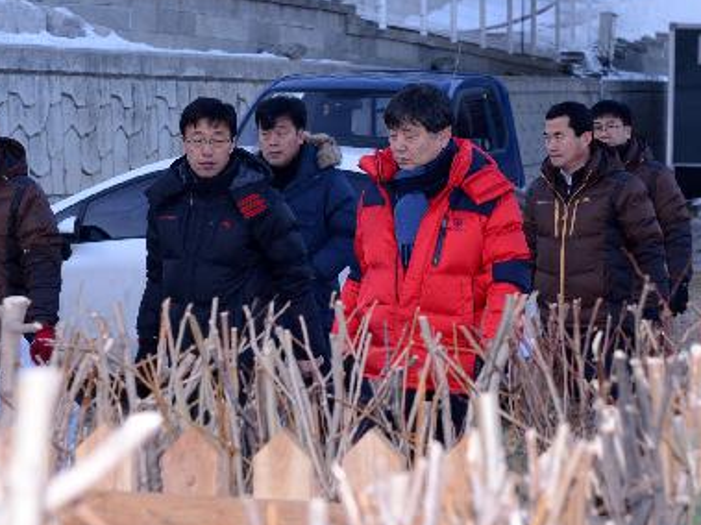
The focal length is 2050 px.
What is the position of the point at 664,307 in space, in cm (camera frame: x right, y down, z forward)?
(79, 11, 514)

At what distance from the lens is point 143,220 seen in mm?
10375

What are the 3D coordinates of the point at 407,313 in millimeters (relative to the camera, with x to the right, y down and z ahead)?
(163, 144, 5837)

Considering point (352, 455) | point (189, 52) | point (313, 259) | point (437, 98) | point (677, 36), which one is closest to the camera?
point (352, 455)

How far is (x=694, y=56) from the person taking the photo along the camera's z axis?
29.6 meters

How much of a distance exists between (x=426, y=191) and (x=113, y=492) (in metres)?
2.49

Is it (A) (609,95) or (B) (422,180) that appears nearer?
(B) (422,180)

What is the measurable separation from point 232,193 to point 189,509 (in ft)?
9.19

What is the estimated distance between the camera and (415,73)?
40.6 ft

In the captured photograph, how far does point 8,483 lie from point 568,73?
30529mm

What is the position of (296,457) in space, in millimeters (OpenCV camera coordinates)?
(-92, 336, 3553)

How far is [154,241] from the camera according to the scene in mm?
6355

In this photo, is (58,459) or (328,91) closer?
(58,459)

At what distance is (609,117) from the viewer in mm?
9239

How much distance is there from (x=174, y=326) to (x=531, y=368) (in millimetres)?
1986

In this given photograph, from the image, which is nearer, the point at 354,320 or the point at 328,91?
the point at 354,320

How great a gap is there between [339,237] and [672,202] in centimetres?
175

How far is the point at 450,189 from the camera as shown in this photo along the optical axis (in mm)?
5879

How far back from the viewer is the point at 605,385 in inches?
172

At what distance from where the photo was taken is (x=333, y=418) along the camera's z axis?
432 centimetres

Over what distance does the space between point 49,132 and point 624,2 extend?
2843cm

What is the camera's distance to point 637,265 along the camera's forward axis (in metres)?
7.60

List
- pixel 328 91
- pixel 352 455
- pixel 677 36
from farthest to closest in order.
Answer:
pixel 677 36
pixel 328 91
pixel 352 455
